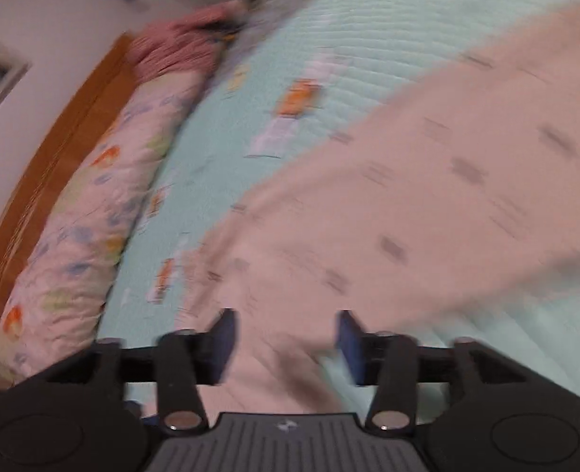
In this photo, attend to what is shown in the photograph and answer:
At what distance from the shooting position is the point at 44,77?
1.434m

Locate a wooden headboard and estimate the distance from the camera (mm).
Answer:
(51, 175), 1260 mm

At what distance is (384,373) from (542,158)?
0.488ft

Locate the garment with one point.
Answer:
(454,171)

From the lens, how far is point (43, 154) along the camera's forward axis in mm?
1249

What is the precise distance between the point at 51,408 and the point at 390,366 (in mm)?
74

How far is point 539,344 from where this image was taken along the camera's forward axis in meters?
0.117

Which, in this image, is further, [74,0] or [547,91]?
[74,0]

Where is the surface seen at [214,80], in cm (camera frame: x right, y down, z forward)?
(-26.6, -54.4, 113.7)

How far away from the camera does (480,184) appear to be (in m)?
0.172

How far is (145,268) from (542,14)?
29.15 inches

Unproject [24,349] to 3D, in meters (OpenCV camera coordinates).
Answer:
(-0.648, 0.276, 0.652)

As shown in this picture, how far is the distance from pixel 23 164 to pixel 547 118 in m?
1.900

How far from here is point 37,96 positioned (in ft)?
4.622

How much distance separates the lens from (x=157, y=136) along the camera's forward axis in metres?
0.986

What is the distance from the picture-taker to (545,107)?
0.151m

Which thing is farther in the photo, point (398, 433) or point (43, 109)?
point (43, 109)

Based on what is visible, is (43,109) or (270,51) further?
(43,109)

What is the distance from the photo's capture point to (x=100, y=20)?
5.461 ft

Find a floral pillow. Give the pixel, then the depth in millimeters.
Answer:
(84, 218), 840 millimeters
